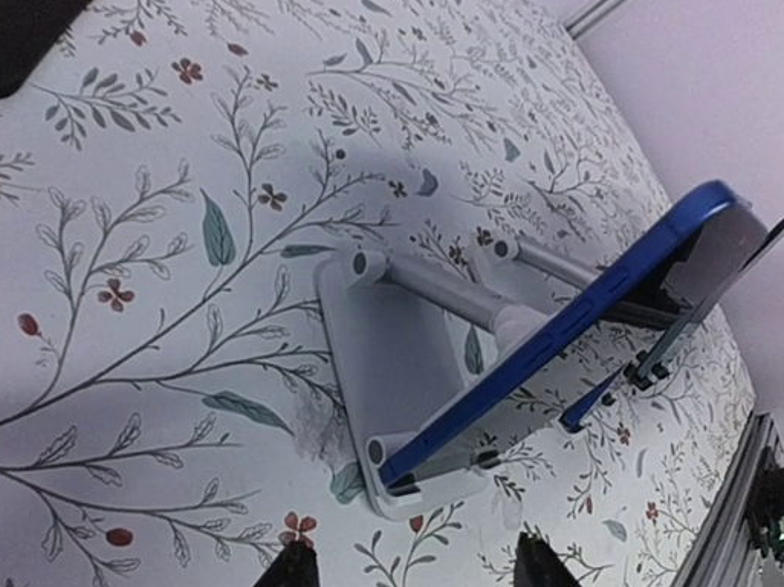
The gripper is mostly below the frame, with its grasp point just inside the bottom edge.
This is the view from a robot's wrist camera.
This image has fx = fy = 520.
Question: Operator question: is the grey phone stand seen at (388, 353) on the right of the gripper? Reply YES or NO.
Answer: NO

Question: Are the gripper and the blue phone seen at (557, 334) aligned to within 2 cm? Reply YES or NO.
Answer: NO

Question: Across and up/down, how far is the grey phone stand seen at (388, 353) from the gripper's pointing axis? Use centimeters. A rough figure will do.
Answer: Go 1 cm left and 3 cm down.

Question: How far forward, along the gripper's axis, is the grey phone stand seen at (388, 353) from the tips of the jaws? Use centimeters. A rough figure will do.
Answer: About 13 cm.

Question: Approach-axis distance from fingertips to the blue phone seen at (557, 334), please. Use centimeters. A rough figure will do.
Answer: Around 5 cm forward.

